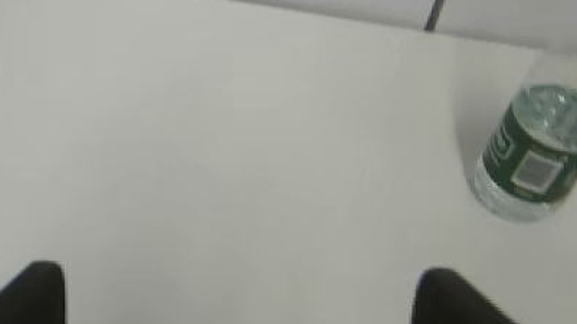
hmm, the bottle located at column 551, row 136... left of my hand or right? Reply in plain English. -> That's right.
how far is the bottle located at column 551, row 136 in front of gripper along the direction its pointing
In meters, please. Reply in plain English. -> 0.304 m more.
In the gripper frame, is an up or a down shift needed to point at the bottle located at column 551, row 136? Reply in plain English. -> You'd move down.
